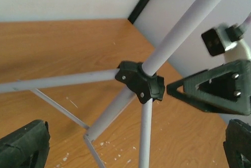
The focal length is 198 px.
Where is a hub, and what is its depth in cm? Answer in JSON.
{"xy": [140, 82], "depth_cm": 24.0}
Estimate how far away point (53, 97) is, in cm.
42.0
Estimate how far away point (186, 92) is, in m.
0.235
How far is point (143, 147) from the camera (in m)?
0.238
